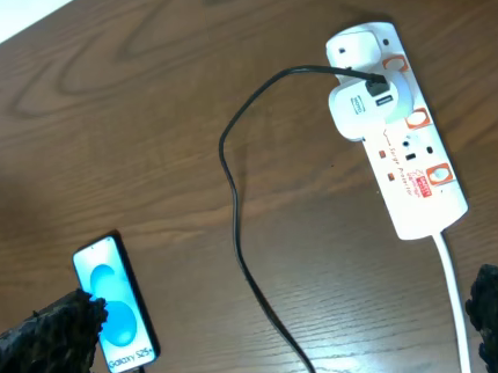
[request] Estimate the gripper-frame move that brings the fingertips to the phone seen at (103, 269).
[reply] 20.6 cm to the left, then 22.9 cm down, then 29.8 cm forward
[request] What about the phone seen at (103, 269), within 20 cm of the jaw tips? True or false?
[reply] false
